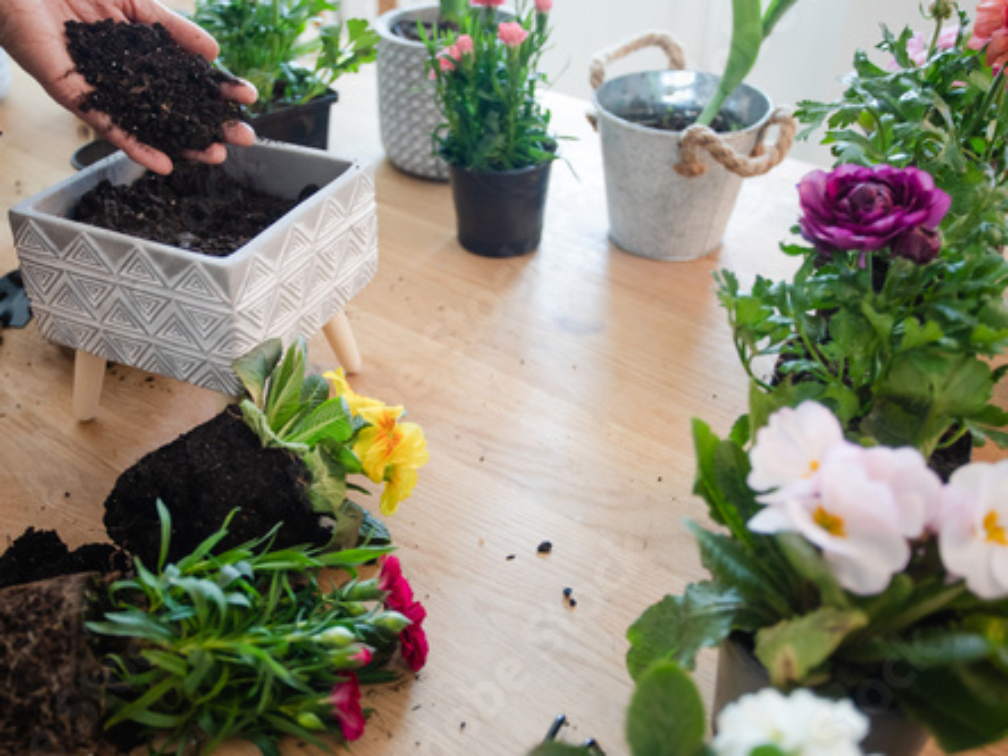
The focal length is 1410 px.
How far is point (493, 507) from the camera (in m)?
0.97
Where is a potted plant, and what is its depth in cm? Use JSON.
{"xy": [273, 464], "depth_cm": 87.8}
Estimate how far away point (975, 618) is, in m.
0.70
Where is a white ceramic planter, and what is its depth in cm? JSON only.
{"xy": [191, 284], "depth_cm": 91.6}
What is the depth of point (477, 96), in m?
1.16
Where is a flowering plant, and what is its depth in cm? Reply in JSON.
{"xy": [255, 643], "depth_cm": 79.8}
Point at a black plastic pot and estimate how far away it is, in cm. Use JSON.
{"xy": [500, 210], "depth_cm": 119.9}
